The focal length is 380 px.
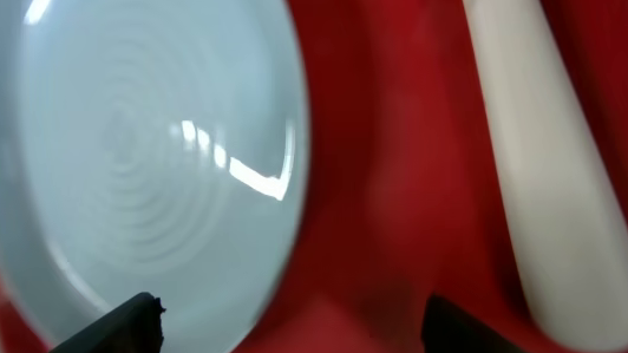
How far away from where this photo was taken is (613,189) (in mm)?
87

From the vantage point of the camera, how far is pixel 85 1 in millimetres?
151

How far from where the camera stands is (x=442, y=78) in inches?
3.96

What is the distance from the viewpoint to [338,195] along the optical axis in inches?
4.60

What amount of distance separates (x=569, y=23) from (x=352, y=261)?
81mm

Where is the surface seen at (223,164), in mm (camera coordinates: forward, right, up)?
(130, -31, 4)

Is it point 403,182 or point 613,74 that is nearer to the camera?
point 613,74

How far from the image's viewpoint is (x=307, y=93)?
4.57 inches

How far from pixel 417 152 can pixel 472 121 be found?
16mm

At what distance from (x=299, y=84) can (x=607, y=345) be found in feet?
0.323

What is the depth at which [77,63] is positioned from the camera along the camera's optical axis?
6.22 inches

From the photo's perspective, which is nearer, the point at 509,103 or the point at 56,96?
the point at 509,103

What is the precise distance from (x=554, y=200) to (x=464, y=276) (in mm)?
31

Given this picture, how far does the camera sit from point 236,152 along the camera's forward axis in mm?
128

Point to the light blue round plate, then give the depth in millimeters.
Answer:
(129,162), 151 millimeters

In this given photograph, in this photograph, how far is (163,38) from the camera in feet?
0.445

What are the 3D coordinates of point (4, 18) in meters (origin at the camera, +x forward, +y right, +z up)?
(0.161, -0.139, 0.071)

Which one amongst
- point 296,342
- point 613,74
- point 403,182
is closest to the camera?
point 613,74
